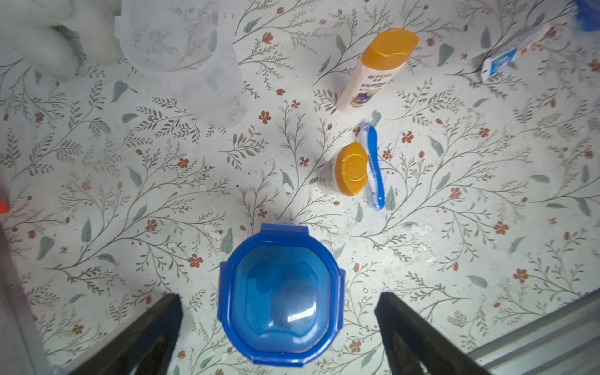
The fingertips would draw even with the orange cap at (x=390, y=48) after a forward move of 14.6 centimetres.
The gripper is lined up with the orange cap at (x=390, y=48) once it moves 9.0 centimetres to the right and 10.5 centimetres up.
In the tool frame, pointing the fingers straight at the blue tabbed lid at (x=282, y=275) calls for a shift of 0.2 centimetres to the left and 2.3 centimetres down.
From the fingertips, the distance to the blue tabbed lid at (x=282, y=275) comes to 4.3 centimetres.
